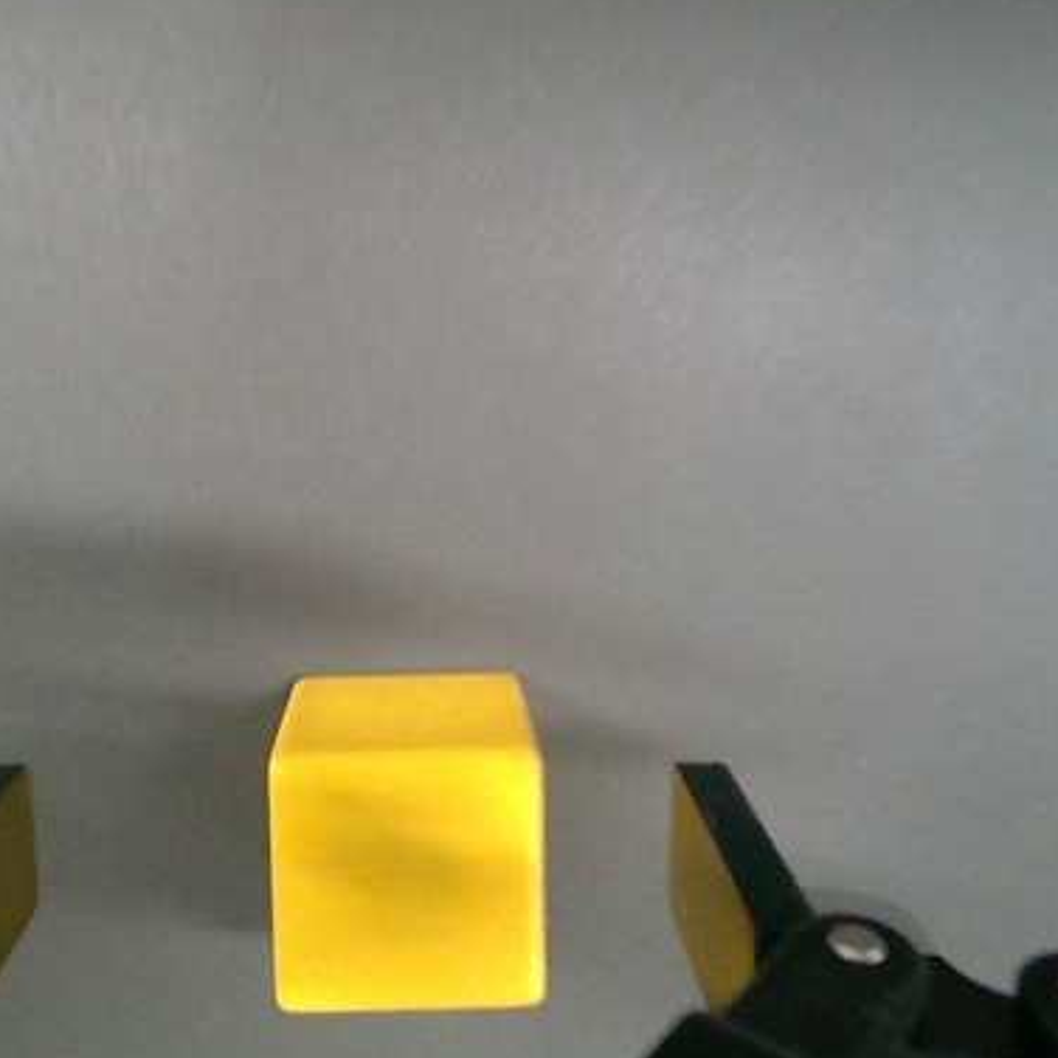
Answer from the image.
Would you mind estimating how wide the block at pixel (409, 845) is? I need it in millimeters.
50 mm wide.

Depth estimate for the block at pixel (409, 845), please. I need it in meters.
Estimated at 0.196 m.

